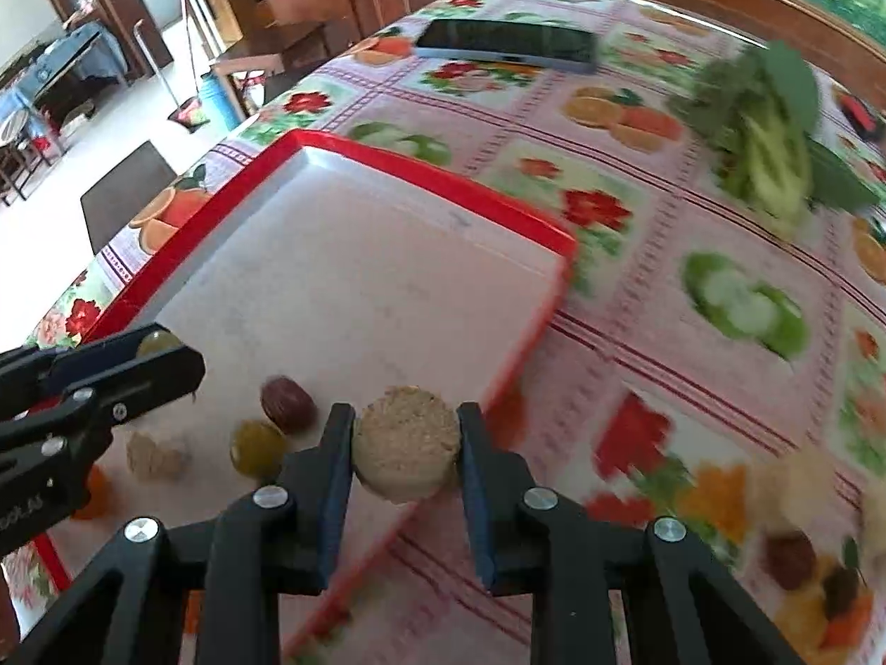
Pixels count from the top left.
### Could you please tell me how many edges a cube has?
A cube has twelve edges.

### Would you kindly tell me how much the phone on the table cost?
I'm sorry, but I can't tell the phone's price from a photo.

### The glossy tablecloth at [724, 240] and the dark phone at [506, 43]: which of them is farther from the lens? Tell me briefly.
The dark phone is deeper.

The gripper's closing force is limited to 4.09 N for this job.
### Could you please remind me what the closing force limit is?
4.09 N

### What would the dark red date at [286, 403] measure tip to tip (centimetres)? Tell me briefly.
It comes to about 2.9cm.

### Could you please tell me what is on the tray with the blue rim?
The tray's rim is red, not blue.

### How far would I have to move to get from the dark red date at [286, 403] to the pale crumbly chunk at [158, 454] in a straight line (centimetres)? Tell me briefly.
That's roughly 6.7cm.

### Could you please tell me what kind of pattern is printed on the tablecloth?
Flowers and fruit

